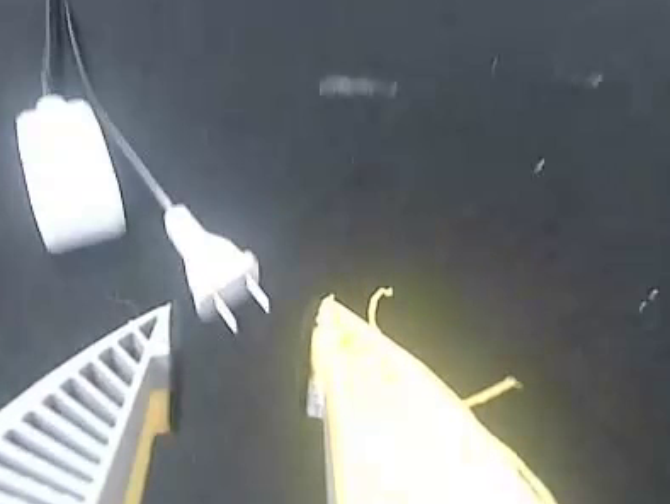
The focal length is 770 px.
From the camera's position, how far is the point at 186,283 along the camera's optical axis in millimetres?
286

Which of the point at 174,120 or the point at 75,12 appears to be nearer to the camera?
the point at 174,120

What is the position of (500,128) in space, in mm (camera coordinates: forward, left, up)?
(345, -72, 54)

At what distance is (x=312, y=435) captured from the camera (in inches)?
10.02

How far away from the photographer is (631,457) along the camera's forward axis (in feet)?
0.85

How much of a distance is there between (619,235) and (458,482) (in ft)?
0.80

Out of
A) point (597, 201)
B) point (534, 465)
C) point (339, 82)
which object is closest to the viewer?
point (534, 465)

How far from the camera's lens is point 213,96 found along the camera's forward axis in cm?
34.7

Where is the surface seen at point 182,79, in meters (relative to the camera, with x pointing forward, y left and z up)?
(0.354, 0.071, 0.081)

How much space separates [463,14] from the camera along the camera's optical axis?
0.39 metres

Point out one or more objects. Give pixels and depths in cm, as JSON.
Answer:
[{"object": "white socket box", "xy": [68, 171], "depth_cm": 27.6}, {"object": "black bench", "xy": [493, 150], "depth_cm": 33.7}, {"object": "small white two-prong plug", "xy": [211, 274], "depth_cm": 28.4}]

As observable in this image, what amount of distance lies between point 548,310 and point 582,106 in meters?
0.11

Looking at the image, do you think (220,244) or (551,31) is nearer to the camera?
(220,244)

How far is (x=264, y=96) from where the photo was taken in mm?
349

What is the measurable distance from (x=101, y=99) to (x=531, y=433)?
0.23 meters

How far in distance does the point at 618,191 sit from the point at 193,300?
17.7cm

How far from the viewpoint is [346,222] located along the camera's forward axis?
0.31m

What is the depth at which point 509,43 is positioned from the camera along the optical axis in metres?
0.38
